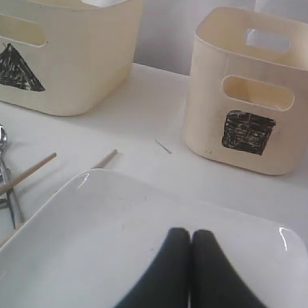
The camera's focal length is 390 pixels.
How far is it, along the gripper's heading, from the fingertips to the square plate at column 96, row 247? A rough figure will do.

19 centimeters.

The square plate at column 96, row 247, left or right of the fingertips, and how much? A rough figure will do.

Left: 8 centimeters.

